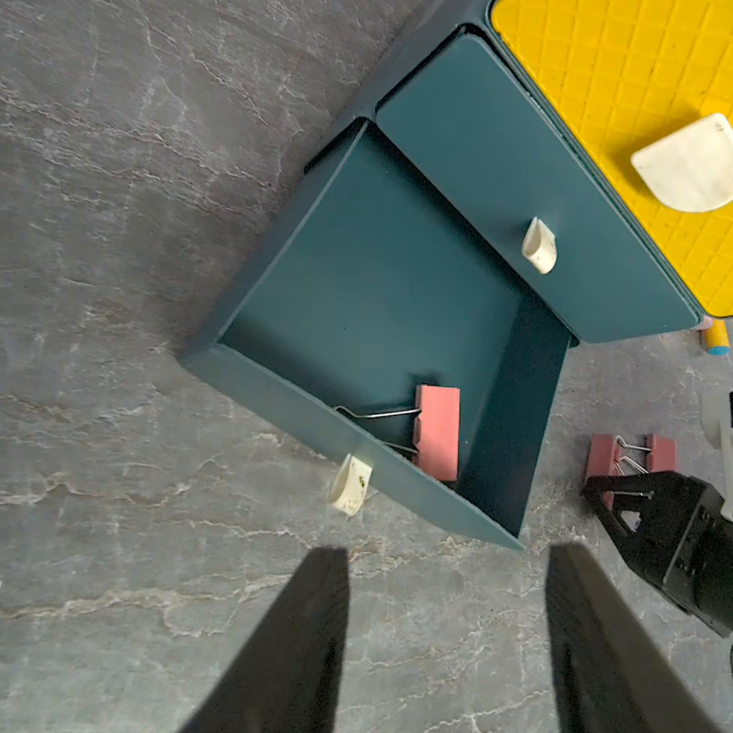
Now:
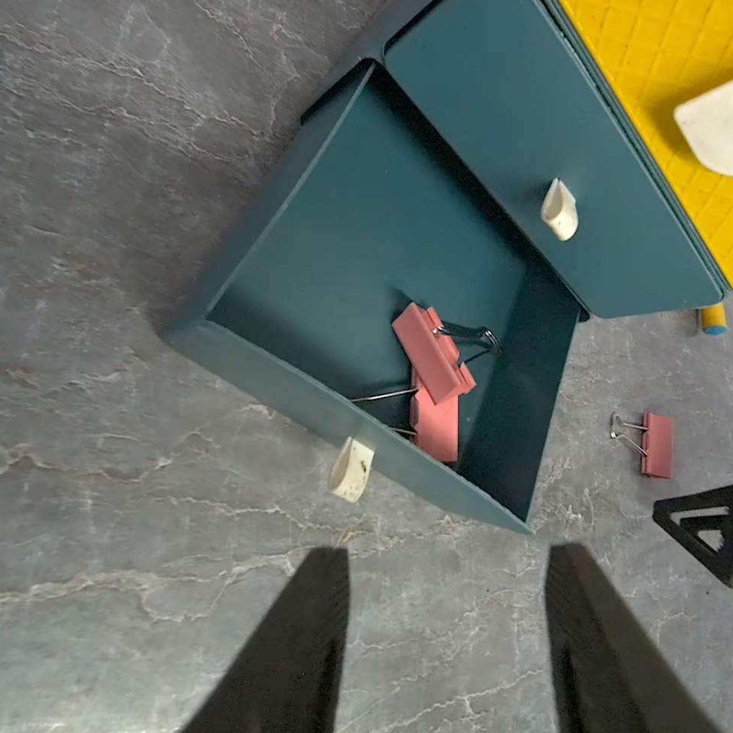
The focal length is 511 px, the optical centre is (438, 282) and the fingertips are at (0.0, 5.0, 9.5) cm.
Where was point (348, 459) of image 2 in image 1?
[347, 474]
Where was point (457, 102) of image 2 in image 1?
[442, 153]
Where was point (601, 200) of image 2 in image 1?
[578, 235]
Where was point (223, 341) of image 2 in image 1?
[233, 363]
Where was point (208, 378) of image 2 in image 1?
[222, 408]
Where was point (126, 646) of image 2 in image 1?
[149, 659]
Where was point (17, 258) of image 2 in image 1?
[55, 307]
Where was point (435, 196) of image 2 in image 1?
[432, 233]
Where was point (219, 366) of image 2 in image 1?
[231, 389]
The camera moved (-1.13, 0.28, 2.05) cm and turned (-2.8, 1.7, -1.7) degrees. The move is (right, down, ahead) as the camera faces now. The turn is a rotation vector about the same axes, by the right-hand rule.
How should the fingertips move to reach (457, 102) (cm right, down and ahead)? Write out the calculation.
Match in image 1: (442, 153)
Lens distortion: small
Corrected for the turn = (442, 153) rotated by (2.8, -1.7, 1.7) degrees = (431, 126)
Shift in x = 431 − 457 = -26 px
Pixels from centre = 431 − 438 = -7 px
Depth = (focal length × move right − pixels from centre × move ahead) / shift = (511 × (-1.13) − (-7) × 2.05) / (-26) = (-577.43 − (-14.35)) / (-26) = -563.08 / (-26) = 21.7 cm
Right of the camera ≈ 0.8 cm
Down from the camera ≈ -7.2 cm
Offset = (right, down, depth) − fingertips = (0.8, -7.2, 21.7) − (0.0, 5.0, 9.5) = (0.8, -12.2, 12.2) cm
Between the fingers? no
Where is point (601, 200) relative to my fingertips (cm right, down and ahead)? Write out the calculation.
Match in image 1: (578, 235)
Lens distortion: small
Corrected for the turn = (578, 235) rotated by (2.8, -1.7, 1.7) degrees = (564, 214)
Shift in x = 564 − 601 = -37 px
Pixels from centre = 564 − 438 = 126 px
Depth = (focal length × move right − pixels from centre × move ahead) / shift = (511 × (-1.13) − 126 × 2.05) / (-37) = (-577.43 − 258.3) / (-37) = -835.73 / (-37) = 22.6 cm
Right of the camera ≈ 7.2 cm
Down from the camera ≈ -3.4 cm
Offset = (right, down, depth) − fingertips = (7.2, -3.4, 22.6) − (0.0, 5.0, 9.5) = (7.2, -8.4, 13.1) cm
Between the fingers? no
